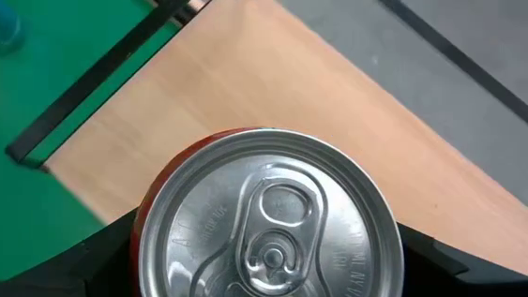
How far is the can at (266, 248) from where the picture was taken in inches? 2.5
